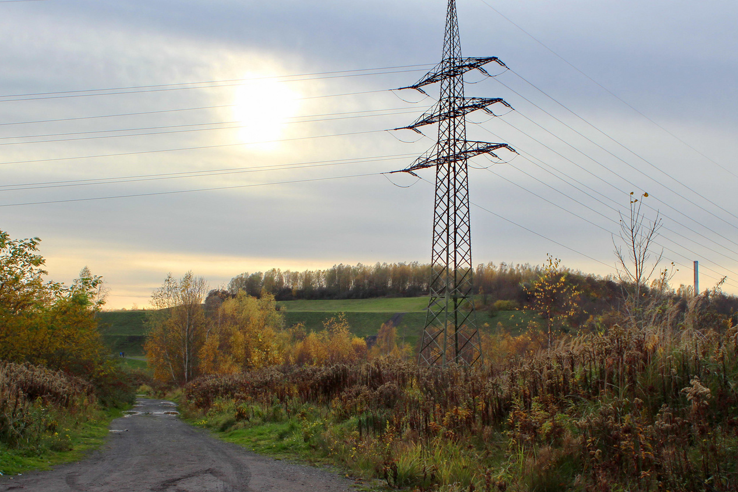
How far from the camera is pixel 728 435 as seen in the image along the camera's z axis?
575cm

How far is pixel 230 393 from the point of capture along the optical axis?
26.4m

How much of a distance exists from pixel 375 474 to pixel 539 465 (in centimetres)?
314

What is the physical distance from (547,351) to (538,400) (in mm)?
2134

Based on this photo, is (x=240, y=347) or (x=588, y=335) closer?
(x=588, y=335)

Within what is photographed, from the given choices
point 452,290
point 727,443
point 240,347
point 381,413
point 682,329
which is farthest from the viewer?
point 240,347

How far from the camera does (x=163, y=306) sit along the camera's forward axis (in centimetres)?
6168

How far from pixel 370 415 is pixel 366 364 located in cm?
530

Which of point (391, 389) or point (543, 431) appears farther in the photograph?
point (391, 389)

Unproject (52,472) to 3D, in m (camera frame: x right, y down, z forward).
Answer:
(-5.35, 3.84, 9.62)

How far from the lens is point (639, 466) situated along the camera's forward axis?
5.64 meters

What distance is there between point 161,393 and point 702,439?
5924cm

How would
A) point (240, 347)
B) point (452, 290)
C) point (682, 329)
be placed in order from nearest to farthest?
1. point (682, 329)
2. point (452, 290)
3. point (240, 347)

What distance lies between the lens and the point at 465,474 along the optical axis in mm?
7544

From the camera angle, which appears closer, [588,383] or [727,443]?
[727,443]

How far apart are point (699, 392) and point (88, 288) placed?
27.5 meters

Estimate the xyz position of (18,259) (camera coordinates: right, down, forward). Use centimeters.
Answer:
(-1484, 62, 2454)

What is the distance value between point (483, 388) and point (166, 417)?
845 inches

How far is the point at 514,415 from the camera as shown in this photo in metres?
8.38

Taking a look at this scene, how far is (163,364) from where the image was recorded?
6086cm

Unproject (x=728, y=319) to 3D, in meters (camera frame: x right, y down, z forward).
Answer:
(5.07, 1.04, 7.83)

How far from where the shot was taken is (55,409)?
16095mm

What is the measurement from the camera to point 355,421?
13.3m
